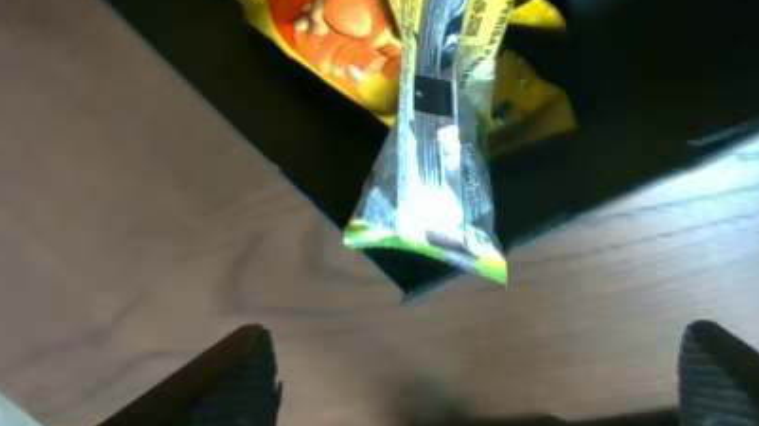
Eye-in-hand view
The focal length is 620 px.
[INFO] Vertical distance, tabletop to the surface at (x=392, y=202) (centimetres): 8.8
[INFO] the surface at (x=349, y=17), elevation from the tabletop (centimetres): 4.9
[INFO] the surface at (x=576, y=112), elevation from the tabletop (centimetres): 1.7
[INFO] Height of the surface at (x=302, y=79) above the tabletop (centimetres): 4.4
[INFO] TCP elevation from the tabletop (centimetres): 15.9
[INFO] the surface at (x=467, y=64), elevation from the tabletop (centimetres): 6.8
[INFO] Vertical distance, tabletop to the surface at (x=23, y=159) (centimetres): 0.0
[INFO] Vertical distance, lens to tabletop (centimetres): 21.4
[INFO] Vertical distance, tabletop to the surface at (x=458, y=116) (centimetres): 7.8
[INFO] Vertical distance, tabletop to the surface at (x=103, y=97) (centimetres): 0.0
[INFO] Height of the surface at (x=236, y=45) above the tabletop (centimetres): 5.5
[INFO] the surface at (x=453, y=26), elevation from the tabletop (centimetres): 7.0
